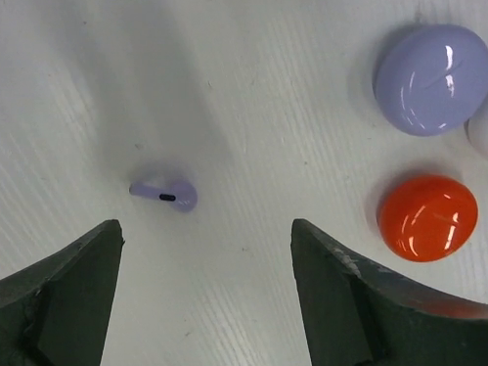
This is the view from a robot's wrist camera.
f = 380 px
If we keep only the pixel columns to the left of the lilac earbud at (181,196)'s center, is the lilac disc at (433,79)'s center kept?

No.

Scanning the image like a line of English text, which would you come to first, the lilac disc or the lilac earbud at (181,196)?

The lilac earbud.

